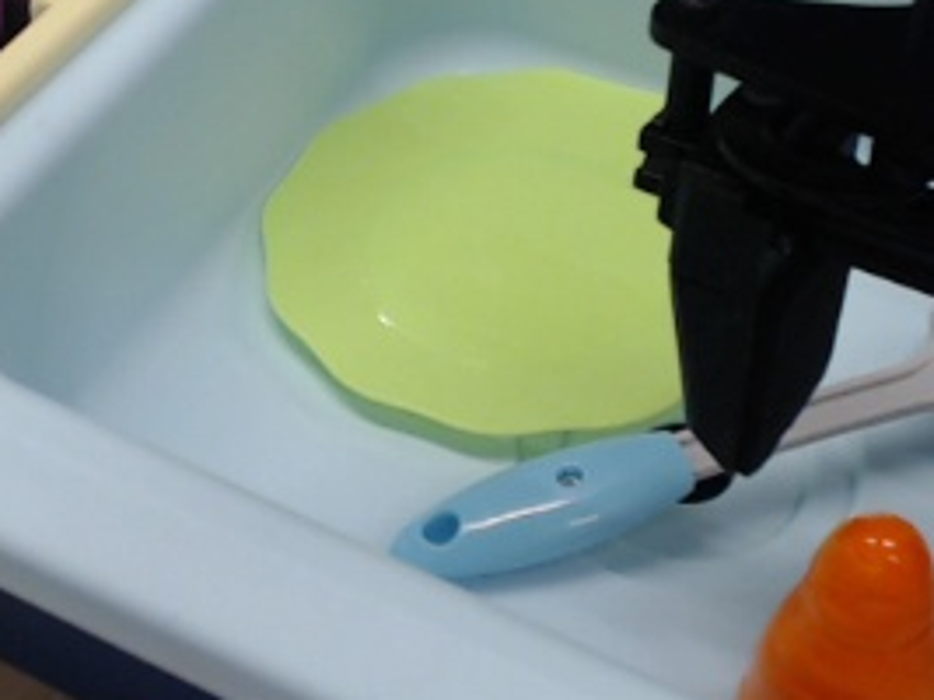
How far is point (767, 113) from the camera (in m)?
0.284
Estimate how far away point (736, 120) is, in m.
0.284
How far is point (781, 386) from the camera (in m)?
0.308
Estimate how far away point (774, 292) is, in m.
0.288
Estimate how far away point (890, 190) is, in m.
0.282
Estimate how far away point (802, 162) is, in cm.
28.8
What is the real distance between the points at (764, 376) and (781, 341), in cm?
0.6
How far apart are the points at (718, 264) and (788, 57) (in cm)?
3.0
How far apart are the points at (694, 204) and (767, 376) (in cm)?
3.2
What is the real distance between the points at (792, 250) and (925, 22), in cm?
4.0
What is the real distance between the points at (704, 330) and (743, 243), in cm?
1.7
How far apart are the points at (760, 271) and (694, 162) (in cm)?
1.7
